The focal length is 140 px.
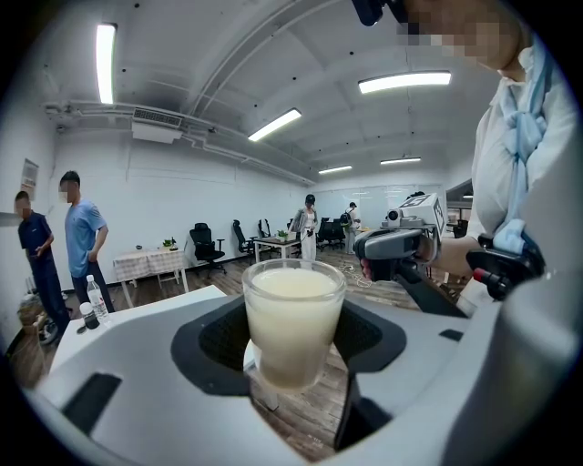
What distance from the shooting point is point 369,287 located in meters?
2.064

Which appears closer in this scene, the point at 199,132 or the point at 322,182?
the point at 199,132

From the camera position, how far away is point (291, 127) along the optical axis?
129.00 inches

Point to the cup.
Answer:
(293,322)

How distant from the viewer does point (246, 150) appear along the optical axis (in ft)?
11.303

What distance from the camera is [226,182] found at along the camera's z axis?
3315mm

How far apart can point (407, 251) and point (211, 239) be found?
3.620 meters

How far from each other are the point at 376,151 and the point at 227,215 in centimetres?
547.7

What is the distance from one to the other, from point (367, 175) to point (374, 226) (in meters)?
1.997

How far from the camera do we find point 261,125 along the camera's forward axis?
9.586 ft

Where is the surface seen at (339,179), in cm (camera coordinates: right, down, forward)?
(200.6, -219.2, 540.7)

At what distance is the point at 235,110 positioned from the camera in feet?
7.658

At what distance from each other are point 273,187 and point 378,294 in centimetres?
429.8

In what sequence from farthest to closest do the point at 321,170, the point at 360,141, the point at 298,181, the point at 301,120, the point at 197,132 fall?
the point at 298,181
the point at 321,170
the point at 360,141
the point at 301,120
the point at 197,132

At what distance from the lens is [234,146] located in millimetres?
3122

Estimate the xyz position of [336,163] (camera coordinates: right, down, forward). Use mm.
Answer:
(1870, -2849, 5222)

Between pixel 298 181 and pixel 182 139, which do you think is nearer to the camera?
pixel 182 139

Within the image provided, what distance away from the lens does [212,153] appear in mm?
2929
